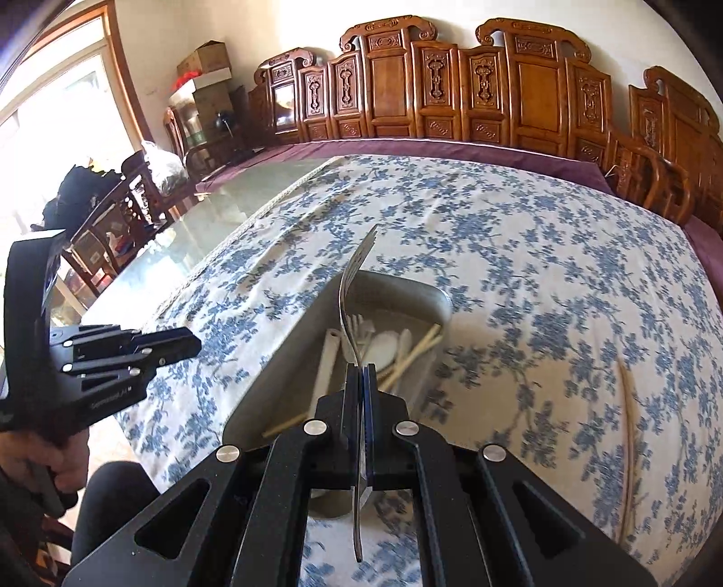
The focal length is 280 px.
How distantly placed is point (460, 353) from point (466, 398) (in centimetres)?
4.7

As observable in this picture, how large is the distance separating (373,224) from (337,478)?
1.313 feet

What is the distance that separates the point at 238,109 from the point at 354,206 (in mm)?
1840

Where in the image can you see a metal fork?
[345,283]

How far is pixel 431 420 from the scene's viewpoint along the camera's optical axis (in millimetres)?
215

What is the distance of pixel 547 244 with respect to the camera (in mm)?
332

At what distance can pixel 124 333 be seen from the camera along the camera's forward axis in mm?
161

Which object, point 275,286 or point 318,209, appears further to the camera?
point 318,209

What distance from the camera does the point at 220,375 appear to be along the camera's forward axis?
0.926 ft

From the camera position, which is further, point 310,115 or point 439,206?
point 310,115

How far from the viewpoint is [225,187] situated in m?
0.787

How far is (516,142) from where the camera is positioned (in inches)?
35.82

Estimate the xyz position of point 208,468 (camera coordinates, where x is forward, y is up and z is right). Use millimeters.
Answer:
(58, -44, -41)

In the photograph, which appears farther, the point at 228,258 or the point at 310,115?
the point at 310,115

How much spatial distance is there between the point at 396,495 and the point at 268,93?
203.9 centimetres

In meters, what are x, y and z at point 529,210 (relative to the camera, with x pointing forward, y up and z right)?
(0.394, 0.162, 0.291)

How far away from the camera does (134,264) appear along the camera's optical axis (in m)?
0.581

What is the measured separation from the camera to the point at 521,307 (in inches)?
10.70
